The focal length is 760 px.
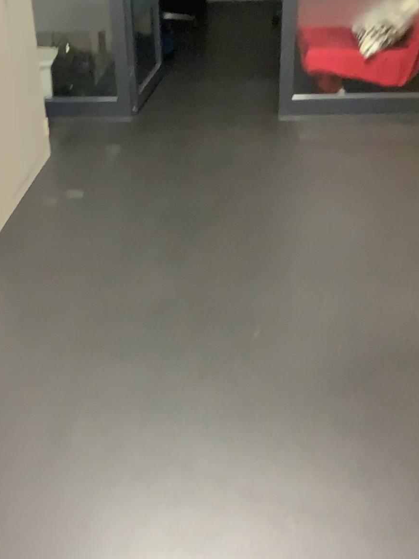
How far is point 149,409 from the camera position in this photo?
2.24m

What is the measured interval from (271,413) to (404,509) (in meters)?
0.48

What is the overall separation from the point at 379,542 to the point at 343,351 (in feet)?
2.60

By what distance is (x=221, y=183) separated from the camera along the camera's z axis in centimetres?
378

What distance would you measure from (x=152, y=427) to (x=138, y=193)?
1733mm

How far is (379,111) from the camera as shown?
4.61 metres

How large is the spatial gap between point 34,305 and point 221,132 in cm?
211

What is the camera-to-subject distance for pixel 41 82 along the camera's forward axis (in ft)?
13.7

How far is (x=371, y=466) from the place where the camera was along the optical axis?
2.02 m

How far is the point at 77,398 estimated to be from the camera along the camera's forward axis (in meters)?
2.29

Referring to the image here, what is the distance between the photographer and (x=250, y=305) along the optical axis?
274cm

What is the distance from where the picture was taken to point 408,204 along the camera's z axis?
3.51m

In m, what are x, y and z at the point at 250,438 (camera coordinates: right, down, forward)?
(0.11, 0.44, 2.12)

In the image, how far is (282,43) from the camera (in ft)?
14.8

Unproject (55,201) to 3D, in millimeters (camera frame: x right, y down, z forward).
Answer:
(-734, -374, 3600)

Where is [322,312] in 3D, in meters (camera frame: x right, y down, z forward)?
(0.40, 0.12, 2.70)
